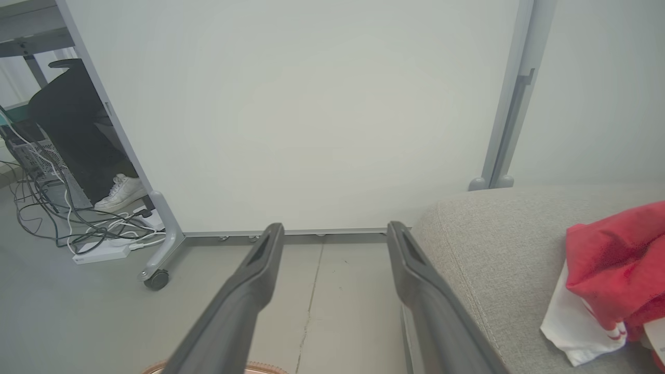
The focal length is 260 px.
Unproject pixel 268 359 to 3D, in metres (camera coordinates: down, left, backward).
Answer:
(0.350, 0.147, -0.583)

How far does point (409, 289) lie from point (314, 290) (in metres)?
0.694

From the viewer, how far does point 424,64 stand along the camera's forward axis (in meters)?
0.570

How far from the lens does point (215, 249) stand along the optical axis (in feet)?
3.087

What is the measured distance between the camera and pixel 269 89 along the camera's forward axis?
0.616m

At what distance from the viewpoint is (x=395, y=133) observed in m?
0.662

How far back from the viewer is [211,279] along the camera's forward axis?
0.810 metres

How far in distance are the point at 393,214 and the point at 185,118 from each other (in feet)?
2.120

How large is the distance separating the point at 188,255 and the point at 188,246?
0.195 feet

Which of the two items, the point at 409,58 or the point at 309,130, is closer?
the point at 409,58

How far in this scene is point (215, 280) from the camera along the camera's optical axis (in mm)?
808

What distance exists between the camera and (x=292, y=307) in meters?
0.697

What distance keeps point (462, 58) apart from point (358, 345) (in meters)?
0.698

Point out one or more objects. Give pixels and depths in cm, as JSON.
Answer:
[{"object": "sofa cushion", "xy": [499, 249], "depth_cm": 31.3}]

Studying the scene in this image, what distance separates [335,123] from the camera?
0.656 meters

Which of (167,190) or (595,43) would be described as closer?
(595,43)

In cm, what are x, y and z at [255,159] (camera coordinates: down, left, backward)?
(-13.9, 21.8, -72.1)

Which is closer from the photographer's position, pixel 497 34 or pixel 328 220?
pixel 497 34
